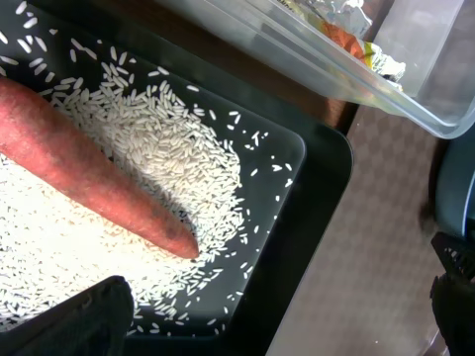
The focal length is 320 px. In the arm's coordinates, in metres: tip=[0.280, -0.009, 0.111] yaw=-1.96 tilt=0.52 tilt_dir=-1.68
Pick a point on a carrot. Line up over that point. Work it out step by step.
Carrot: at (16, 122)
Where the gripper would land: (183, 181)
Offset right in the picture ~ -0.069 m
Offset up in the picture ~ 0.043 m
Picture right, in the arm's axes = (cos(yaw), sin(yaw)) = (cos(-1.96), sin(-1.96)) = (-0.379, -0.925)
Picture up, in the arm's axes = (-sin(yaw), cos(yaw)) = (0.925, -0.379)
Move = offset right * picture right + offset up * picture up = -0.069 * (-0.379, -0.925) + 0.043 * (0.925, -0.379) = (0.066, 0.048) m
Target = tip + move = (0.280, -0.009) + (0.066, 0.048) = (0.346, 0.039) m
Distance to move = sqrt(0.066**2 + 0.048**2) = 0.082 m
Already lined up (within 0.02 m)? 0.082 >= 0.02, so no
